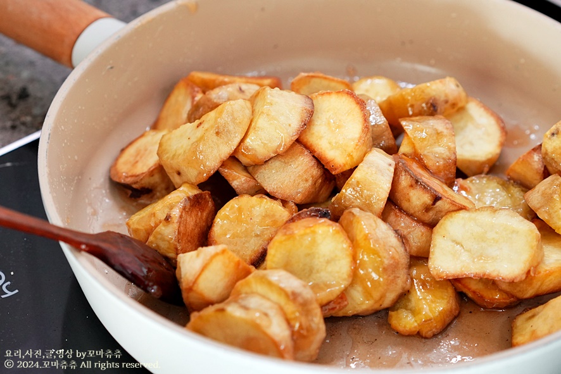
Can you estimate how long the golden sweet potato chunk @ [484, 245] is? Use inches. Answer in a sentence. A ruler laid along the golden sweet potato chunk @ [484, 245] would read about 1.9 inches.
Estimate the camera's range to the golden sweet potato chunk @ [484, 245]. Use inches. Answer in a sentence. The z-distance from the camera to the golden sweet potato chunk @ [484, 245] is 14.3 inches.
